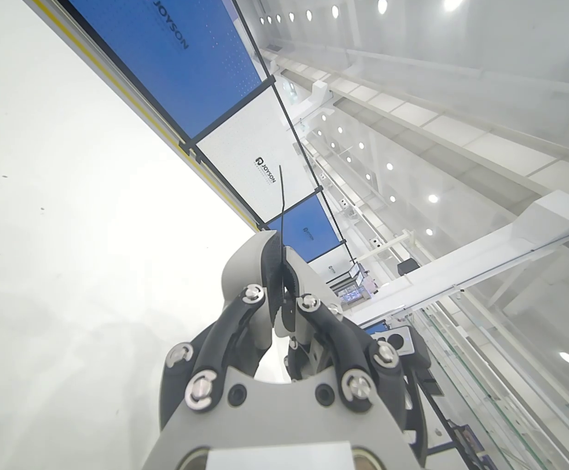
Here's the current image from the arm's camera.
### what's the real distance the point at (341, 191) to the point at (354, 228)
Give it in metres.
1.3

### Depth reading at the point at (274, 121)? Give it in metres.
2.1

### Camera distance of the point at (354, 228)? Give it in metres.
6.2

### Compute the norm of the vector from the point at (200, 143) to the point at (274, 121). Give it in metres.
0.8

